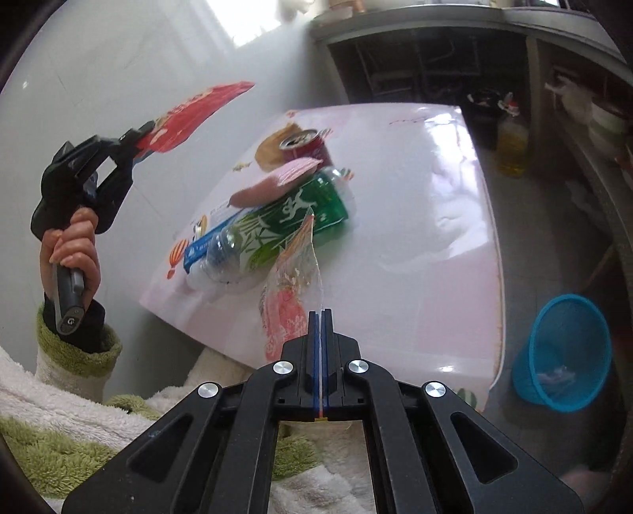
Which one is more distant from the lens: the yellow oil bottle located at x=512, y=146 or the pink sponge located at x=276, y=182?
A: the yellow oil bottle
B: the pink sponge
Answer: A
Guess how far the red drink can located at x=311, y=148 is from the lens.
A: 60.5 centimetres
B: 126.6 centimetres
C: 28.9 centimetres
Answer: C
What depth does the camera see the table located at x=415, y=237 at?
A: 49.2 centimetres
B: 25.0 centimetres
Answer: B
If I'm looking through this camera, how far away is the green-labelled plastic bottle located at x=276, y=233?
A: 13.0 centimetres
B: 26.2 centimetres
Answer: B
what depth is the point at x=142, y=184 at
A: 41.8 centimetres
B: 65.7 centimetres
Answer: A
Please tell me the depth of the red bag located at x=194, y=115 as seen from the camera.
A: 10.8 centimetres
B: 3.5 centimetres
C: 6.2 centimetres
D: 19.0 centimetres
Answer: D
